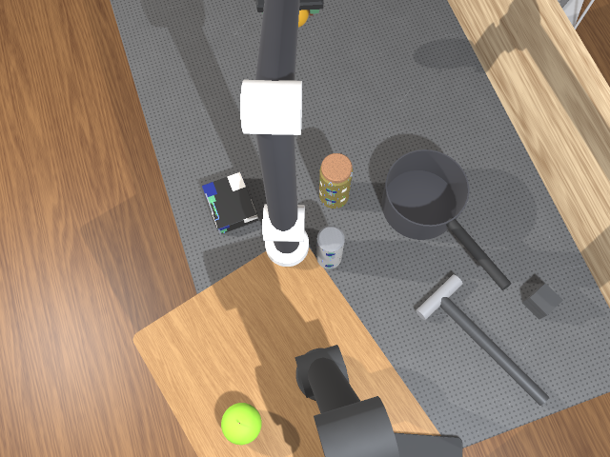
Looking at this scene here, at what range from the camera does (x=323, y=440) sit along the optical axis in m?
0.673

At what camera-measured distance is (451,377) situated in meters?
1.175

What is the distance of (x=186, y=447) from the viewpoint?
1946 millimetres

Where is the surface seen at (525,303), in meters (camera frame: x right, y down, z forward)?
(0.451, 0.153, 1.210)

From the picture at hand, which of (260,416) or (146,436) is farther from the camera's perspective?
(146,436)

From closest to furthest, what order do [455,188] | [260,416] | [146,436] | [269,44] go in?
[269,44] < [260,416] < [455,188] < [146,436]

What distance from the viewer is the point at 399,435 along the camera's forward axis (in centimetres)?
113.2

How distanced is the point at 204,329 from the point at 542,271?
2.345ft

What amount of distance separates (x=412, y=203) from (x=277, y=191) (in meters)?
0.443

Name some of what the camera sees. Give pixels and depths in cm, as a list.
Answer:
- box (230, 203): 126.4 cm
- hammer (478, 335): 117.6 cm

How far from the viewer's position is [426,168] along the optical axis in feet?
4.275

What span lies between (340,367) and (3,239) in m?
1.647

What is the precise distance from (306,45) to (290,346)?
723 millimetres

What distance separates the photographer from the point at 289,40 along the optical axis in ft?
2.702

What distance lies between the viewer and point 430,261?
1.253m

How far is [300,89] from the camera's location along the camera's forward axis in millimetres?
751

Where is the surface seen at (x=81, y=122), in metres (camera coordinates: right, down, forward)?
(-0.885, -0.421, 2.346)

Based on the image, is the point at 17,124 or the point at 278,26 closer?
the point at 278,26
